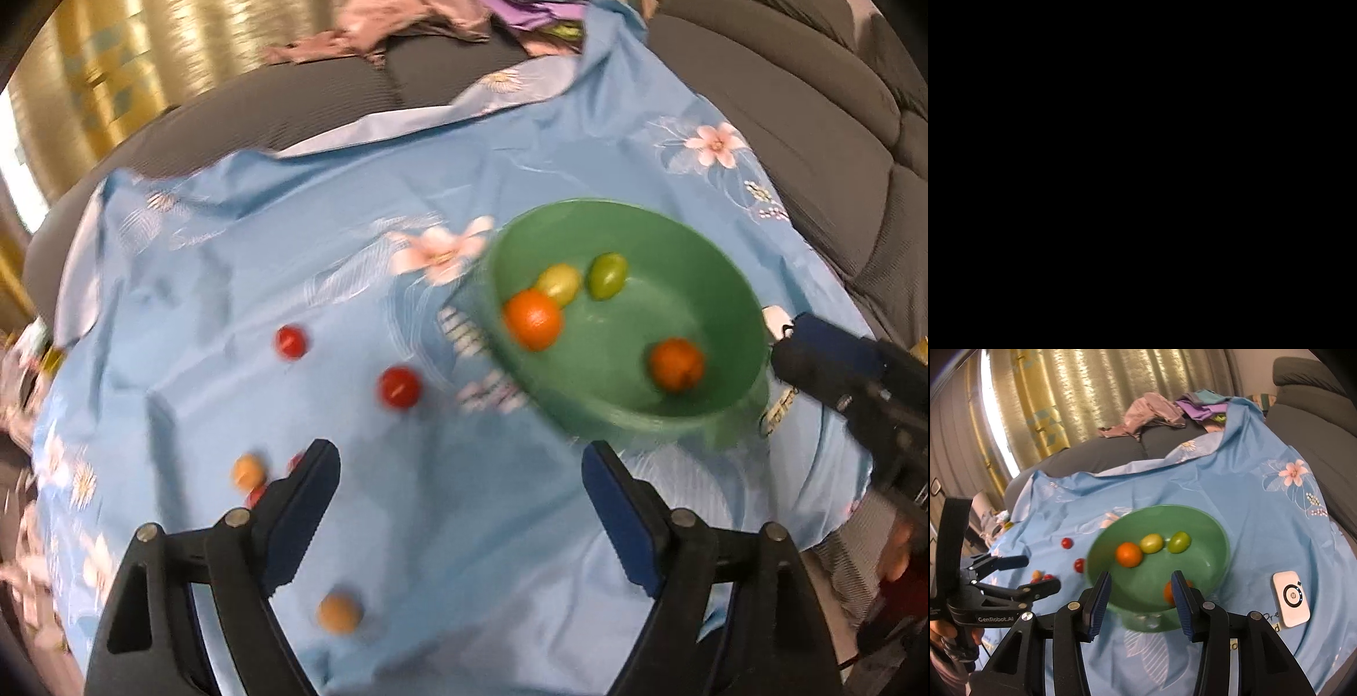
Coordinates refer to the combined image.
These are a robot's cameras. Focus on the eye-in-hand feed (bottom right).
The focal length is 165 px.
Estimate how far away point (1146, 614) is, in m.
0.146
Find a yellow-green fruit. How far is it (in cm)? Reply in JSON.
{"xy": [1151, 543], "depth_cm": 29.9}
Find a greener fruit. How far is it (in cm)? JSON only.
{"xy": [1180, 542], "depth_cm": 28.4}
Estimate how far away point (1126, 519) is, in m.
0.297
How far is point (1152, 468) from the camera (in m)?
0.582
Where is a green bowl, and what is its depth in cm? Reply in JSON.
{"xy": [1219, 536], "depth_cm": 21.2}
